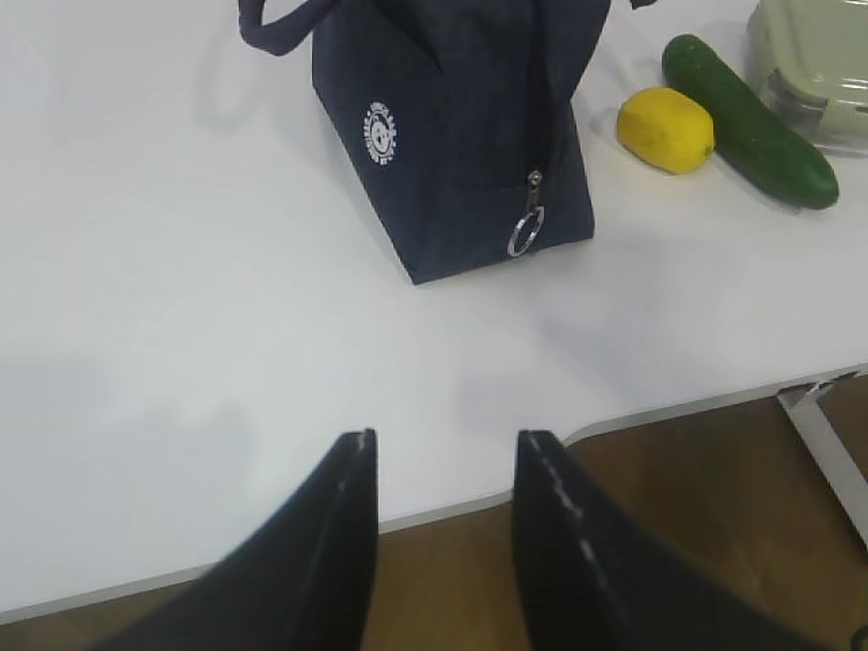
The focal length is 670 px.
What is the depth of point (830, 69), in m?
0.420
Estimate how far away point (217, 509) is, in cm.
31.2
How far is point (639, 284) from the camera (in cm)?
38.7
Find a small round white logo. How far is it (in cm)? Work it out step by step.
Location: (381, 133)
Endpoints: (376, 102), (383, 165)
Span in the image = √((383 - 376)² + (165 - 102)²) = 63 px
Physical span ≈ 3.4 cm
Depth = focal length × physical span / span in the image = 670 × 3.4 / 63 = 36.2 cm
